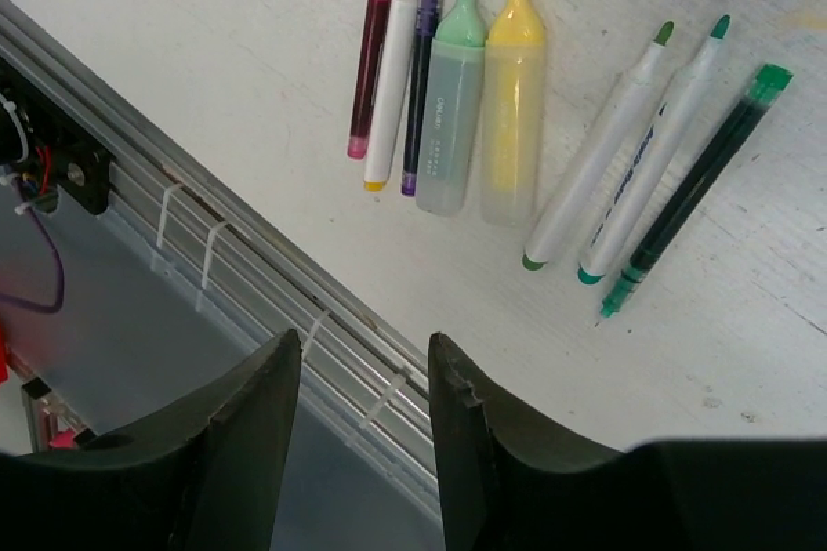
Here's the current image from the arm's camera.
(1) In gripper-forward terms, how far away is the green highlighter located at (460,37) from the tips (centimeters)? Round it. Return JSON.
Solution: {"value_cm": 13}
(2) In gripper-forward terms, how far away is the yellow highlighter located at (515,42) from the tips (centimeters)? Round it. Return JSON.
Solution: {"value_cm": 12}
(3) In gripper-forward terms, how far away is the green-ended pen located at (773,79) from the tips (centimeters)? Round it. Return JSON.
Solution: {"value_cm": 8}
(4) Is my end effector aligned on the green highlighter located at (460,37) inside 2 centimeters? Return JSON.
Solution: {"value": false}
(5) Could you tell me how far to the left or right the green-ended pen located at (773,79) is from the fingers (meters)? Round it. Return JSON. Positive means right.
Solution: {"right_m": 0.13}
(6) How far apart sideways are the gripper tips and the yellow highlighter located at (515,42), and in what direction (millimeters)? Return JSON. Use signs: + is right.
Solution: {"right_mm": 55}
